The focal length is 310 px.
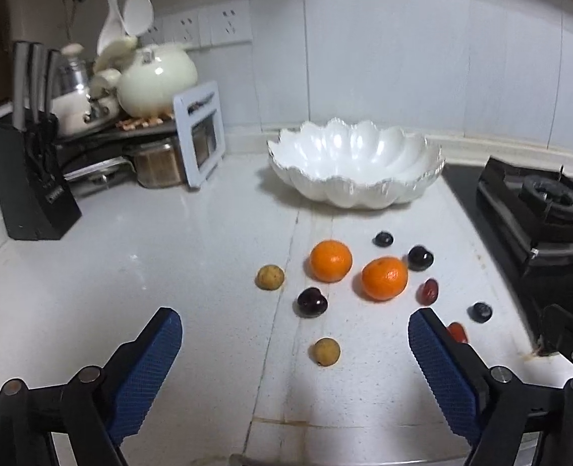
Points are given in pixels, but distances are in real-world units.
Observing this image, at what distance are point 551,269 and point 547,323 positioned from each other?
0.343 ft

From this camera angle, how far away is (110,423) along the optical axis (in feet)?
0.184

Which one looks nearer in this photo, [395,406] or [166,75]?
[395,406]

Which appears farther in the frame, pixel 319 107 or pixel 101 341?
pixel 319 107

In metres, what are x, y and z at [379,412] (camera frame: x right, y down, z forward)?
(0.070, 0.138, 0.202)

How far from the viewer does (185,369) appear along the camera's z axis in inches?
9.62

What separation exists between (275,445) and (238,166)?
51.7 centimetres

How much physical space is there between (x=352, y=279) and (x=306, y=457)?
19.3 cm

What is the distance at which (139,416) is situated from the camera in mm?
70

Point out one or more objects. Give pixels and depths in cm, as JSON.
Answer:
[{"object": "small tan fruit", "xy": [325, 351], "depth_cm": 23.8}, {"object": "white tabletop", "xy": [147, 287], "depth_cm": 33.4}, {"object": "dark cherry", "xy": [312, 302], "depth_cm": 27.8}, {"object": "knife block", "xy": [31, 180], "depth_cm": 36.3}, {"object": "white scalloped bowl", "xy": [356, 170], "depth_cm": 53.6}, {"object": "reddish grape", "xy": [430, 290], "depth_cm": 28.1}]

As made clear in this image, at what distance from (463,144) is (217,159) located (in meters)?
0.523

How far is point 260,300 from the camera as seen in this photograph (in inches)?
12.26

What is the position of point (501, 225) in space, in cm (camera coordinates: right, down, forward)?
(31.3, -0.8, 37.4)

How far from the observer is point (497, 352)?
0.223m

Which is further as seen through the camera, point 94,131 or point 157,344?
point 94,131

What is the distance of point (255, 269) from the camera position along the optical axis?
0.351 metres

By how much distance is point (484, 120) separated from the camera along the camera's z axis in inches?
21.44

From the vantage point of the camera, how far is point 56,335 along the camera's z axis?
0.876ft
